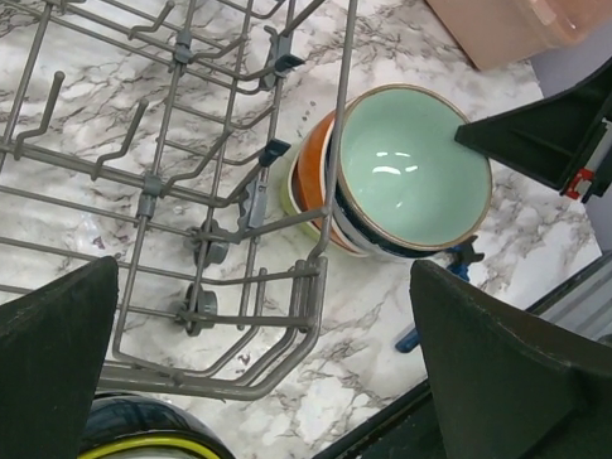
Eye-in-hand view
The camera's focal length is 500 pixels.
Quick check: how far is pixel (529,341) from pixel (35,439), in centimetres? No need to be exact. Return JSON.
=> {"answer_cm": 10}
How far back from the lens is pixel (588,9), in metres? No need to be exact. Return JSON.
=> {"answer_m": 0.46}
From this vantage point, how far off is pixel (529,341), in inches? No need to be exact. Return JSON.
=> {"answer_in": 3}
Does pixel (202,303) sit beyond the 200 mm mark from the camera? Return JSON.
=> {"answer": true}
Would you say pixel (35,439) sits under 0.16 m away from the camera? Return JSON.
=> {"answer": true}
